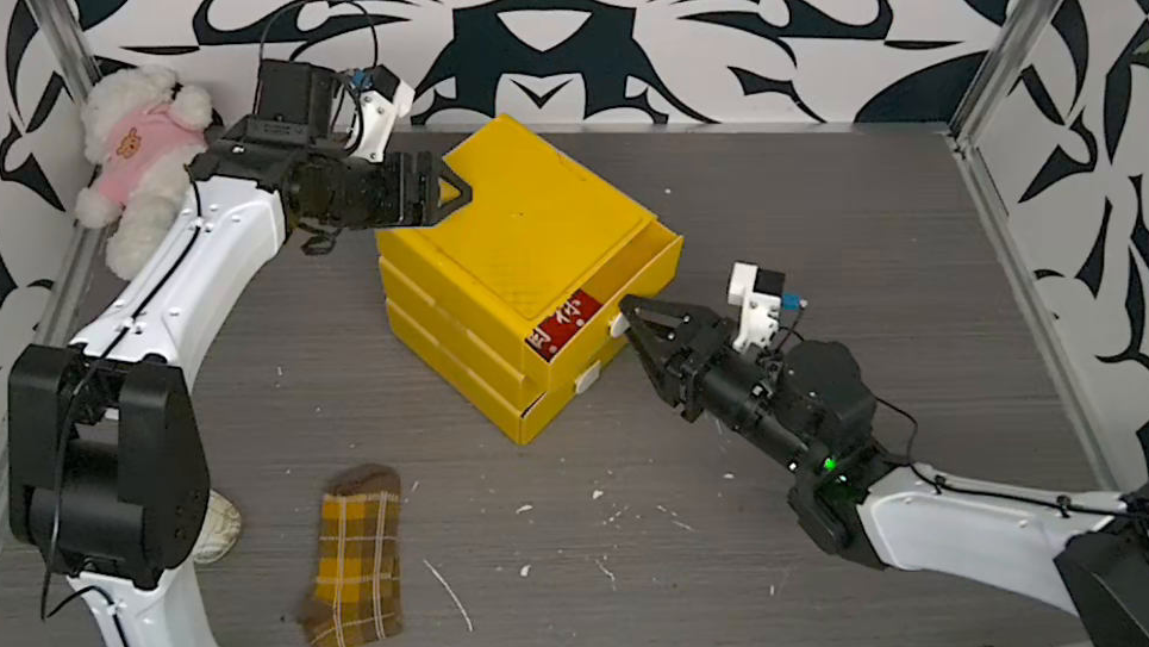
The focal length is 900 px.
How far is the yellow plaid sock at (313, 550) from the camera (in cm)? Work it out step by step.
True size ≈ 13.1 cm
Endpoints: (303, 621), (323, 479)
Size in pixels = √((323 - 303)² + (621 - 479)²) = 143 px
Depth = focal length × true size / size in pixels = 900 × 13.1 / 143 = 82.4 cm
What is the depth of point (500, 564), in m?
0.868
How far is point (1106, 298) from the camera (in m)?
1.014
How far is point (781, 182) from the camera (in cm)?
122.0
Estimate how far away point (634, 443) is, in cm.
94.4
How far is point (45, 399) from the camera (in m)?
0.485
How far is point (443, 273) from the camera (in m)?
0.816
